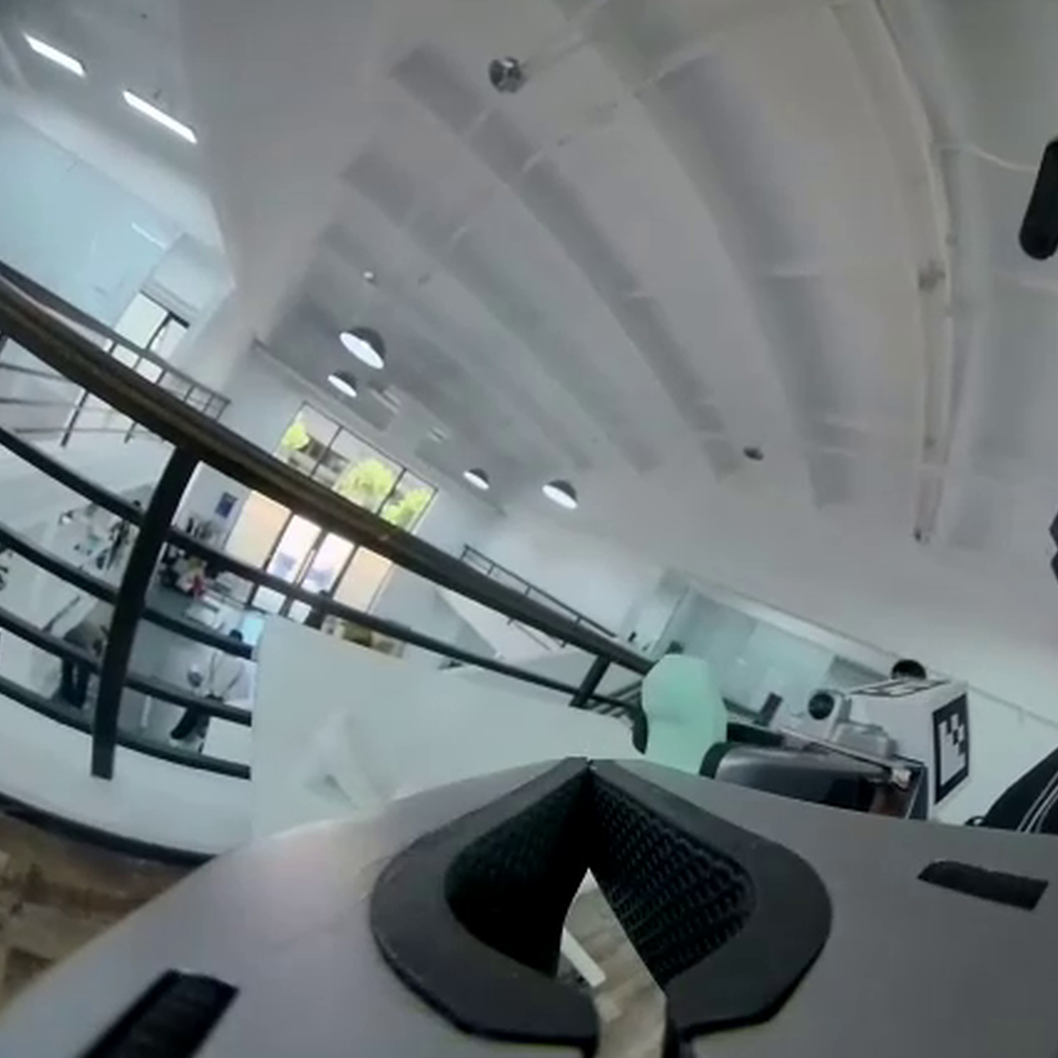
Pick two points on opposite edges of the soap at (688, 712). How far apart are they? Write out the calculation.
True size ~ 4.1 cm
Edges: (641, 695), (725, 726)
Size in the image = sqrt((725 - 641)**2 + (726 - 695)**2) = 90 px
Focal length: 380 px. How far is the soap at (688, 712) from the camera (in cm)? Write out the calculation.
Distance = focal length * true size / size in the image = 380 * 4.1 / 90 = 17.3 cm
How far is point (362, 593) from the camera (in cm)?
611.9
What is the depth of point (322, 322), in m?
4.669
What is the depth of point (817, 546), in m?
3.974
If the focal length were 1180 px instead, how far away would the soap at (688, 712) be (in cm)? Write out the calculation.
Distance = focal length * true size / size in the image = 1180 * 4.1 / 90 = 53.8 cm
